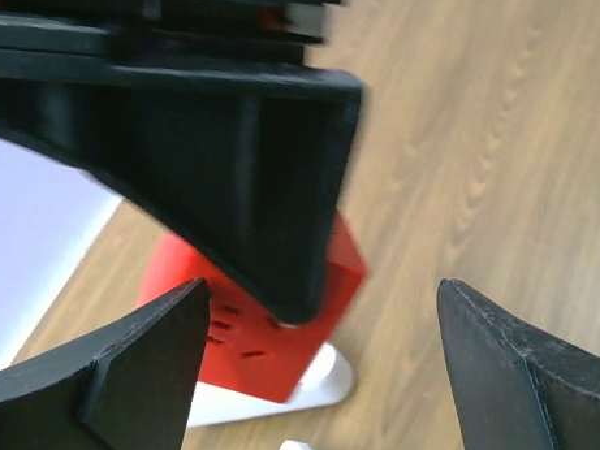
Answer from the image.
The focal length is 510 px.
Operator: Find the distance between pixel (577,345) and the camera. A rough figure will do.
Robot: Pixel (577,345) sits about 10 inches away.
Operator: Pixel (268,130) is less than 2 inches from camera, true? (yes/no)
Robot: no
Operator: Give me the direct distance from pixel (262,288) to pixel (577,345). A rough figure will do.
Robot: Close to 7 inches.
Operator: How far does pixel (496,262) sit from pixel (268,130)? A rough figure will do.
Robot: Close to 9 inches.
